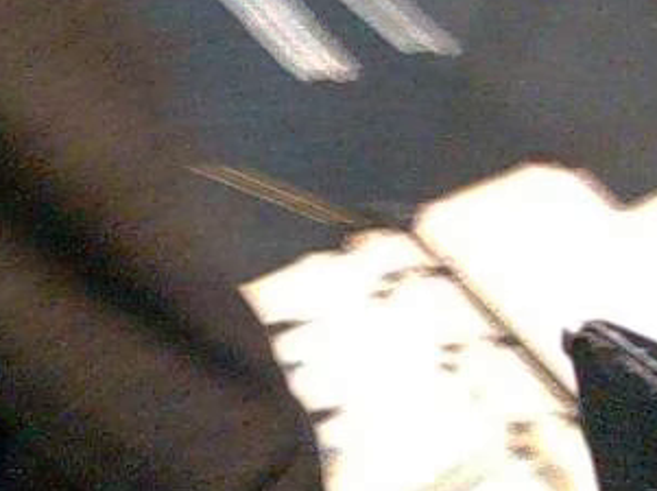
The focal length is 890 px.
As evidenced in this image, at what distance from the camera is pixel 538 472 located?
3.129 feet

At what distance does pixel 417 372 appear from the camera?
39.39 inches

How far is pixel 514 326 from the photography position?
1.02 meters

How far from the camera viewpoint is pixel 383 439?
0.95 metres

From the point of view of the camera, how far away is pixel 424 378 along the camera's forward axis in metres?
1.00

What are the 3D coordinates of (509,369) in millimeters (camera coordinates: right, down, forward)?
(197, 136, 1007)

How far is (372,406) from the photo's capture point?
97.1cm

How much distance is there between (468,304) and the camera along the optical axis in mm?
1036

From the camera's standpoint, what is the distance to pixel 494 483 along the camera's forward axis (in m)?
0.95

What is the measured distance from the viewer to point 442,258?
1.05m
